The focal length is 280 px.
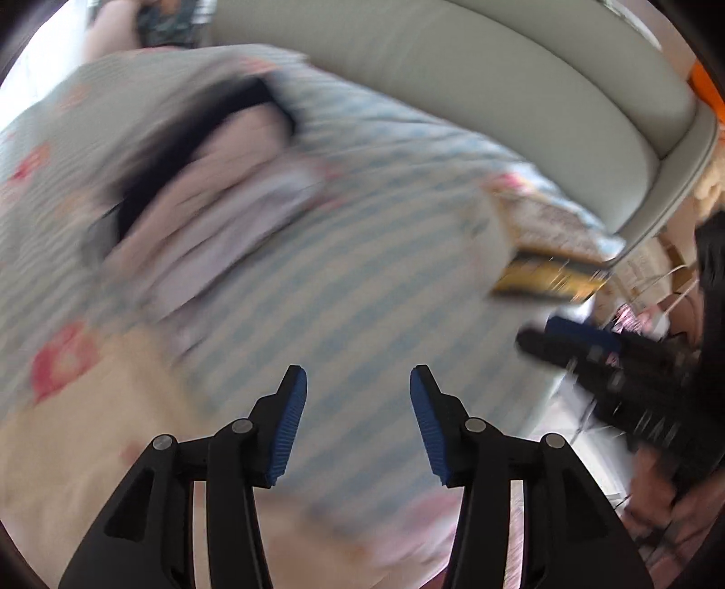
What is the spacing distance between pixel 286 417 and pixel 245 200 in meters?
0.19

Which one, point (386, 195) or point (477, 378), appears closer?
point (477, 378)

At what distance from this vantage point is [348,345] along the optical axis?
20.0 cm

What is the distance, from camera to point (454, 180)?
26.9cm

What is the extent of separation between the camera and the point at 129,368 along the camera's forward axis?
159 mm

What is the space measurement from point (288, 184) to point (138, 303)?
16.9cm

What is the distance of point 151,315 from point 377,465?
215 millimetres

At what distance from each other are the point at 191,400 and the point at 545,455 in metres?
0.21

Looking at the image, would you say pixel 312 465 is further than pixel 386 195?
No

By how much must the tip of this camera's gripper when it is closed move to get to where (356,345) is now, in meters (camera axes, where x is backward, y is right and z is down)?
(-0.069, 0.000, -0.001)

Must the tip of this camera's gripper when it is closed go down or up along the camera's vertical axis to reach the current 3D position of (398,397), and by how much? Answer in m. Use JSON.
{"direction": "down", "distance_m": 0.034}

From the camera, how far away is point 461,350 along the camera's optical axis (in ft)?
0.63

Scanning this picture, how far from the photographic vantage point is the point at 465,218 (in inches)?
9.71

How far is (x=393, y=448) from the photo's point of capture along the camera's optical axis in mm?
173

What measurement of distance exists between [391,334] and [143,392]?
7.70 inches

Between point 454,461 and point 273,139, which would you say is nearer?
point 454,461

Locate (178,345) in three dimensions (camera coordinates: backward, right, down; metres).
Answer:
(-0.186, -0.142, 0.037)

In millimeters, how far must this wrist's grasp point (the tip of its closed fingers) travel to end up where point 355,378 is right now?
65

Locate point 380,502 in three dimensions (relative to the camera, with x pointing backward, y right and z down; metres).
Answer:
(-0.158, 0.017, 0.145)

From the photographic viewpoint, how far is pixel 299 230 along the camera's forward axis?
0.24 metres

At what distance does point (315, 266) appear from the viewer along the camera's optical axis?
224 mm

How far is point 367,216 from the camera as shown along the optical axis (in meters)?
0.24

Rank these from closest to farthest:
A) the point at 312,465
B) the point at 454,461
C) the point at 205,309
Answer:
the point at 454,461, the point at 312,465, the point at 205,309

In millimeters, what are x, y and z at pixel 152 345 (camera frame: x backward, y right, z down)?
(-176, -164, 37)

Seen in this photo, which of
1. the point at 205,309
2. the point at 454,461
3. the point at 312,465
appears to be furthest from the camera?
the point at 205,309

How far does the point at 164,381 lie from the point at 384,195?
0.831ft

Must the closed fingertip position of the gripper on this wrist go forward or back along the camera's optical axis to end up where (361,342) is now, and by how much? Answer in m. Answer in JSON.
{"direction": "forward", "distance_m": 0.069}
